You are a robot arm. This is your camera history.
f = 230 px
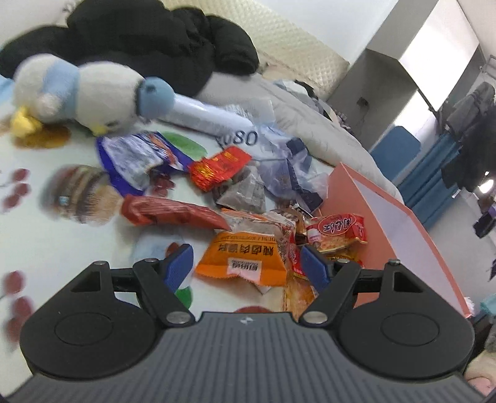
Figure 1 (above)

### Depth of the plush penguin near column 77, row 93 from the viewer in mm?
Approx. 223 mm

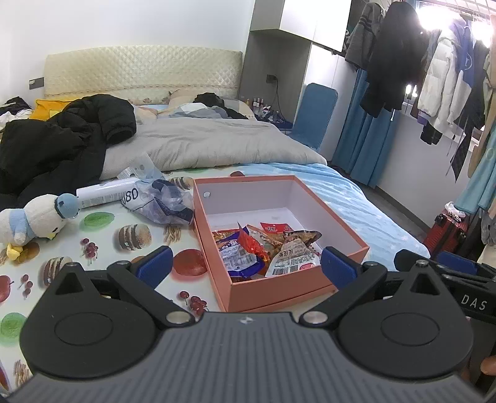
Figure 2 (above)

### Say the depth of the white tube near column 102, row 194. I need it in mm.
Approx. 572 mm

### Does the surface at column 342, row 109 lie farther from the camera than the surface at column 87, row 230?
Yes

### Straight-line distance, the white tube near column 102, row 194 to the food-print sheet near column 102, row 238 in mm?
Approx. 150 mm

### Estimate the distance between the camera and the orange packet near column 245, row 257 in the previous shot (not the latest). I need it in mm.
Approx. 239 mm

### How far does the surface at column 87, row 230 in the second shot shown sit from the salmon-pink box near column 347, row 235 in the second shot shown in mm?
Approx. 643 mm

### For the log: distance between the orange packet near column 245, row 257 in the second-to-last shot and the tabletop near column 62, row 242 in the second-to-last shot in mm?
Approx. 191 mm

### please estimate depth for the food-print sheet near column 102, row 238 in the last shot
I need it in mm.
Approx. 489 mm

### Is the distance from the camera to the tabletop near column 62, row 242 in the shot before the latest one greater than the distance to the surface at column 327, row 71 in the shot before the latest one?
No

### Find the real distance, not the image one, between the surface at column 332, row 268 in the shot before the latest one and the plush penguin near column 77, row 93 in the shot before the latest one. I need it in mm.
Approx. 336 mm

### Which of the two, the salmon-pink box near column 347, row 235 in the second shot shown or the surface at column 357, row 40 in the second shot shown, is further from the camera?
The surface at column 357, row 40 in the second shot shown

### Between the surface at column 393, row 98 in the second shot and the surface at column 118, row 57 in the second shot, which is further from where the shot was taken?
The surface at column 118, row 57 in the second shot

